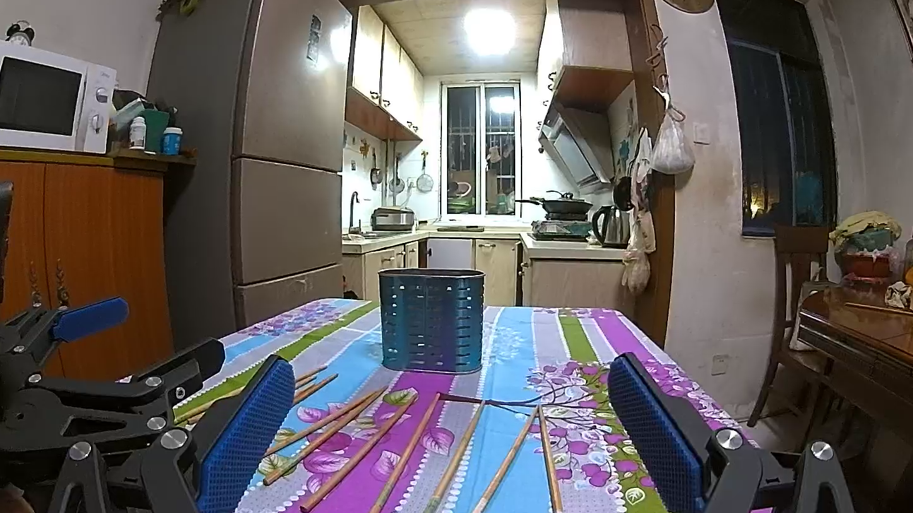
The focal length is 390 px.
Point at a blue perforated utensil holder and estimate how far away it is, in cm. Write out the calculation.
Position in the image: (430, 310)
Endpoints: (381, 320), (482, 322)
Size in pixels = sqrt((482 - 381)**2 + (322 - 320)**2) = 101 px
Physical size ~ 14.2 cm
Depth = focal length * physical size / size in pixels = 390 * 14.2 / 101 = 54.8 cm
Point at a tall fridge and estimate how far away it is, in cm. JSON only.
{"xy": [251, 70], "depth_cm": 90.9}
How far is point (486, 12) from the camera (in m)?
2.340
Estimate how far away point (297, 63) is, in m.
1.099
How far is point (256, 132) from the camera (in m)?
0.965
